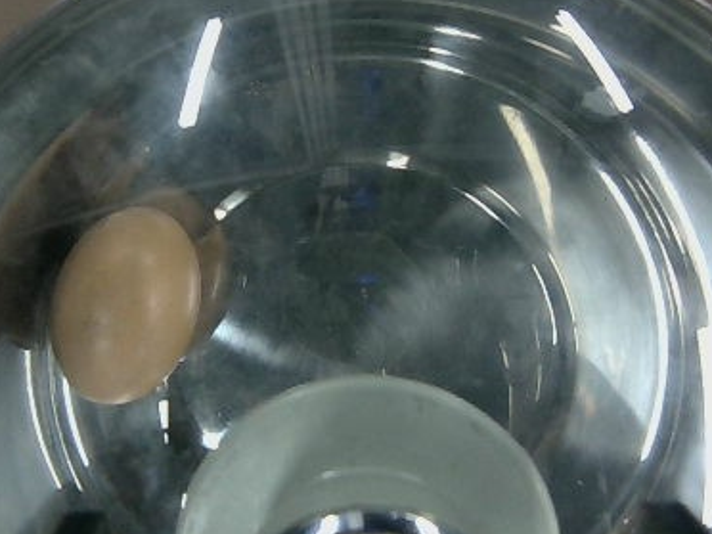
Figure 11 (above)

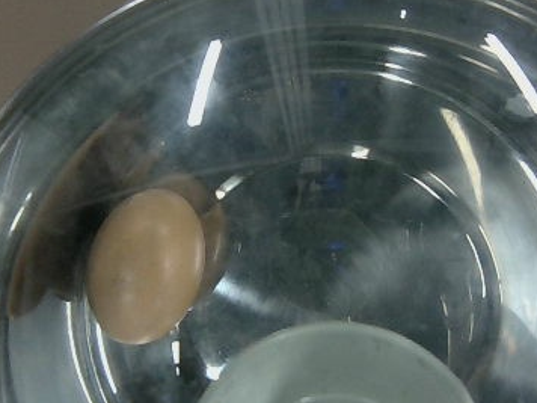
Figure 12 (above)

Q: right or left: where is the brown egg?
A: left
